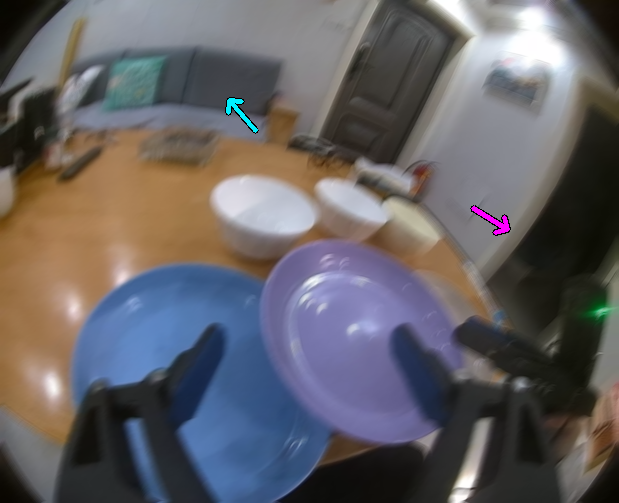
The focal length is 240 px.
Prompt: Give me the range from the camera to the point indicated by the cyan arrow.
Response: 123.5 cm

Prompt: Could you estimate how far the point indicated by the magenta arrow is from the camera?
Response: 117.8 cm

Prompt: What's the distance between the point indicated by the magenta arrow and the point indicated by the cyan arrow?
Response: 205.1 cm

